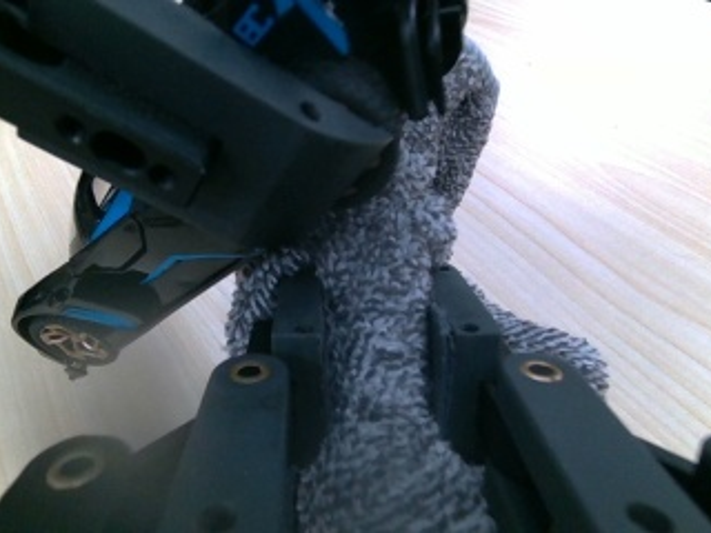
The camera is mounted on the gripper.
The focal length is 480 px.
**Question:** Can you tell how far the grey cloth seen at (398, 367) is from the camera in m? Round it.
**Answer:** 0.08 m

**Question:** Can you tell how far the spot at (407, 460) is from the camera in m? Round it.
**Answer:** 0.07 m

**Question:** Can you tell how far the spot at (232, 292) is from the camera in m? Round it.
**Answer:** 0.23 m

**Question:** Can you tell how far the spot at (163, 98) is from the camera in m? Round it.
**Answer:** 0.05 m

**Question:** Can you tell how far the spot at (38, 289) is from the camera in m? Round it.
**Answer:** 0.10 m

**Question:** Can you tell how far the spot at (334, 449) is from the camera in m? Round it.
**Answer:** 0.07 m

